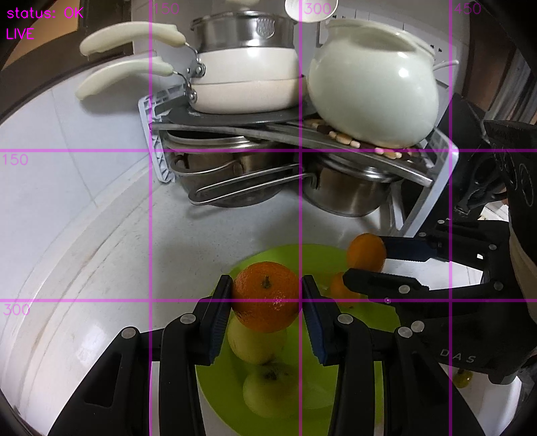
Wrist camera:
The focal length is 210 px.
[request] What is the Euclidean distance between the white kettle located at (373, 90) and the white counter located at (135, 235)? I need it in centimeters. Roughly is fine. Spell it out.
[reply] thirty-four centimetres
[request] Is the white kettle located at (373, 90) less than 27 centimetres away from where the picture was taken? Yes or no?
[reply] yes
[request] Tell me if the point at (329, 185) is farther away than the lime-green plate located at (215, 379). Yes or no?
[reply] yes
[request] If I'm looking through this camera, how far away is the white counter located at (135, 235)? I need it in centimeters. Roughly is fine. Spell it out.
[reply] twenty-six centimetres
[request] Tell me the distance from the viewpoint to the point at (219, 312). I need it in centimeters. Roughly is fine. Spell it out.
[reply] eight centimetres
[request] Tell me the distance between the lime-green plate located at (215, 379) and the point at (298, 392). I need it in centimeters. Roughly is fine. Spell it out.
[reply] seven centimetres
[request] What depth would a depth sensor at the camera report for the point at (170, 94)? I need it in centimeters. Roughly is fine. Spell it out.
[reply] twenty-five centimetres
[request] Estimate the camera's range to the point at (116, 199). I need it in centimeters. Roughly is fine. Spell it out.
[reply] twenty-six centimetres
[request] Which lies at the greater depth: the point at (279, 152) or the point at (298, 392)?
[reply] the point at (279, 152)
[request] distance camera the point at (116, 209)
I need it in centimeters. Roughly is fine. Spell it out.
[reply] twenty-six centimetres
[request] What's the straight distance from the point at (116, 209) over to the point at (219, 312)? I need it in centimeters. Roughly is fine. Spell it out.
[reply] twenty-eight centimetres
